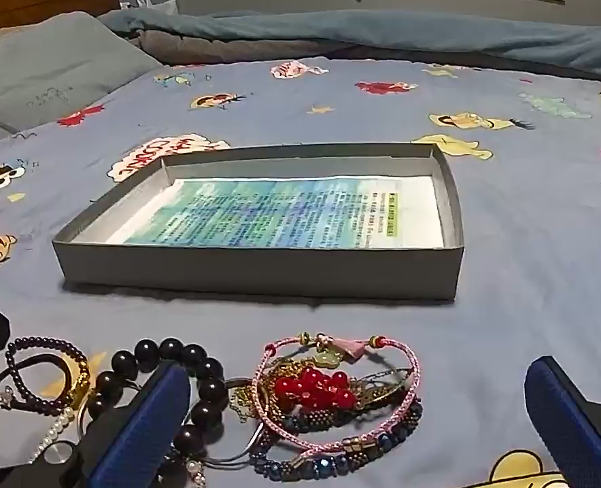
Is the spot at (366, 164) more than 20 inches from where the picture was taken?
No
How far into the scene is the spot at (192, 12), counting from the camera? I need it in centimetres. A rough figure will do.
228 centimetres
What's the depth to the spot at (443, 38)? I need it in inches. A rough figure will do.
42 inches
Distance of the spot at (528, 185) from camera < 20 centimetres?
No
